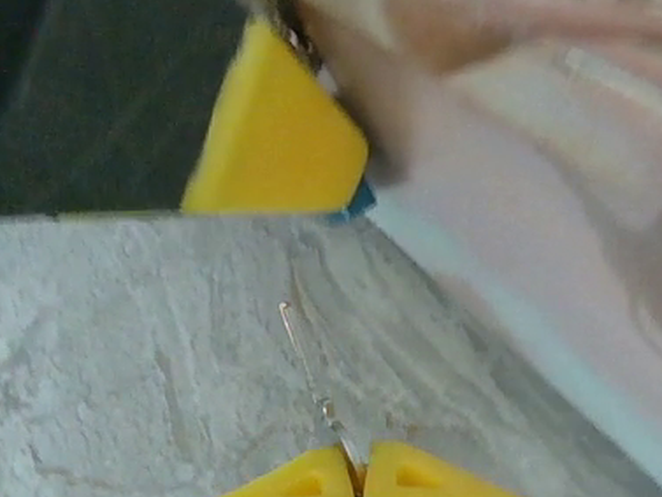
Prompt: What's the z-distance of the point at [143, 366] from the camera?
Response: Close to 25.6cm.

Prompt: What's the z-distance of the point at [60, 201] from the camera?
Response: Close to 11.0cm.

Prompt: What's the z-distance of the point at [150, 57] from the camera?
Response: Close to 11.1cm.

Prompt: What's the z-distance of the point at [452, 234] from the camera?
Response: Close to 14.8cm.

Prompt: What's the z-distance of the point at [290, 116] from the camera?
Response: Close to 12.4cm.

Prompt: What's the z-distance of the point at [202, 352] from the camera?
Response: Close to 24.7cm.

